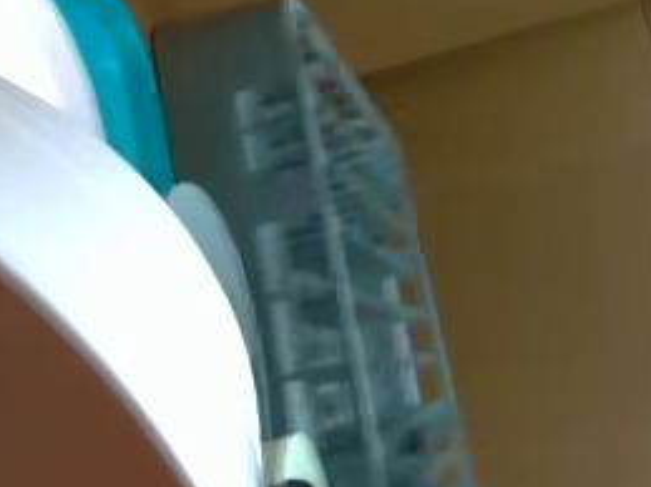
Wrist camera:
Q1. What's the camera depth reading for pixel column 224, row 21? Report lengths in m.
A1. 0.57 m

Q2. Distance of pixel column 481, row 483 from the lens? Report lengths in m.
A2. 1.13 m

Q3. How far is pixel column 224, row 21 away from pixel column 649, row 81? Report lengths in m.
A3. 0.75 m

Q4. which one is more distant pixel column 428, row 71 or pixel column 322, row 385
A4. pixel column 428, row 71

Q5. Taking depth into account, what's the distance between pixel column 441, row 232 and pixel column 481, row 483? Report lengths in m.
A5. 0.35 m

